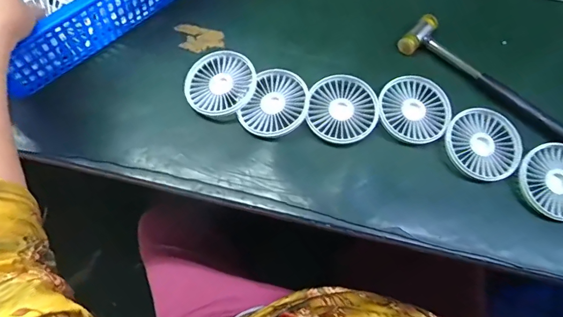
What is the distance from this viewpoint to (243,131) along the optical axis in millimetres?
483

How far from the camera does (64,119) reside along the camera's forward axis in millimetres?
486

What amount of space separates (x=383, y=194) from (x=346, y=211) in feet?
0.168

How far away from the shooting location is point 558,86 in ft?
1.879

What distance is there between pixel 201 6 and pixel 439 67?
33.2cm

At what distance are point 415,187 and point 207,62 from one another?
304mm

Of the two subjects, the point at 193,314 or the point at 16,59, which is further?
the point at 193,314

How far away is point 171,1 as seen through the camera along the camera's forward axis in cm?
54.4

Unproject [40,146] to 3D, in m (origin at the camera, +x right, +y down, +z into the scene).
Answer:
(-0.286, -0.014, 0.477)

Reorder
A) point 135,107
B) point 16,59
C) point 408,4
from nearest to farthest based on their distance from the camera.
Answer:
point 16,59, point 135,107, point 408,4

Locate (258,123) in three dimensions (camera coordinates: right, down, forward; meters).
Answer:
(-0.027, -0.042, 0.482)

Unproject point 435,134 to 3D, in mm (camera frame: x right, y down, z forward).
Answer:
(187, -29, 487)

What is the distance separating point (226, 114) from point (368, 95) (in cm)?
17.7

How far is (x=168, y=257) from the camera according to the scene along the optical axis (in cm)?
63.4

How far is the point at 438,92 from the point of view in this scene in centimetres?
50.6

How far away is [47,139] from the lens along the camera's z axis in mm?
478

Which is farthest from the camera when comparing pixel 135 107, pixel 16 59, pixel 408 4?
pixel 408 4

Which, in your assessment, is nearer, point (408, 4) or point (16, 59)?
point (16, 59)

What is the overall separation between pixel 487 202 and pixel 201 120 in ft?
1.143

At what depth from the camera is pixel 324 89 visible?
1.657 ft

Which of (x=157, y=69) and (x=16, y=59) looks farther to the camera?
(x=157, y=69)

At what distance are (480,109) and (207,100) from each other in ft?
1.098

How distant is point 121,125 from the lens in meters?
0.486
